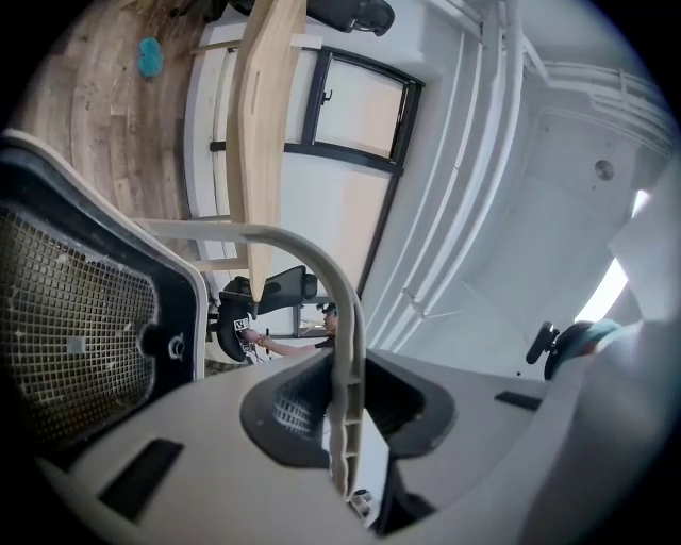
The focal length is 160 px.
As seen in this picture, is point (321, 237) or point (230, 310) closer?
point (230, 310)

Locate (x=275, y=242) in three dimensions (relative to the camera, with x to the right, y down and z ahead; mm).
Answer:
(-48, -20, 108)

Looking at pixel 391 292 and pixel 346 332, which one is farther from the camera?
pixel 391 292

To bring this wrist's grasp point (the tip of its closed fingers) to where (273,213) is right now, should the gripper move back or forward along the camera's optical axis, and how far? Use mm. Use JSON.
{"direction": "forward", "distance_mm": 693}

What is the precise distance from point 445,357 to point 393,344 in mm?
1200

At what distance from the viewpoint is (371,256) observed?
1.87 metres

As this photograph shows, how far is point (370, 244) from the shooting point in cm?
177.1

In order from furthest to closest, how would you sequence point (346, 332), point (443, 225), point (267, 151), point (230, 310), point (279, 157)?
point (443, 225), point (230, 310), point (279, 157), point (267, 151), point (346, 332)

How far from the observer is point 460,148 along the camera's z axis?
861 millimetres

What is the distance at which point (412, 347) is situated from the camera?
279.7 centimetres

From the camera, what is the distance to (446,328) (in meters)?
2.12

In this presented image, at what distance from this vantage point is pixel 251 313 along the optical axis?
822 mm

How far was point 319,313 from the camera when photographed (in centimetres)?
230.6

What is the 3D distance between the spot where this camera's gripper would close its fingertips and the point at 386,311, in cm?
190.4

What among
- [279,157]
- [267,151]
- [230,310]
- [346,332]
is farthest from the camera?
[230,310]

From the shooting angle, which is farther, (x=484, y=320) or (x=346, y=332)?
(x=484, y=320)

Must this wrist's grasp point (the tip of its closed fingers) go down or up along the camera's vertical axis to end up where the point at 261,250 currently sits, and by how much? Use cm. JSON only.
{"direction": "up", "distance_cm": 12.9}

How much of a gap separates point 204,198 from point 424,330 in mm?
3383

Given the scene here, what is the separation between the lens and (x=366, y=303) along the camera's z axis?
6.908 feet

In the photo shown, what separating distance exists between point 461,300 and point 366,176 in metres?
2.00

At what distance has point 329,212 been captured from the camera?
1466 millimetres

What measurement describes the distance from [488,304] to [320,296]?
213.7cm

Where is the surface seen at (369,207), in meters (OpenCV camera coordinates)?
(0.268, -0.631, 1.512)

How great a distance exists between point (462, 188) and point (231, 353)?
194.6 centimetres

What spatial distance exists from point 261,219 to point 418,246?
4.346 ft

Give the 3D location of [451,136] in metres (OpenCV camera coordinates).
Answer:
(0.858, -1.057, 0.893)

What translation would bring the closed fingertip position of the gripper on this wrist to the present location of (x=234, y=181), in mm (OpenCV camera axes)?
(-325, -315, 272)
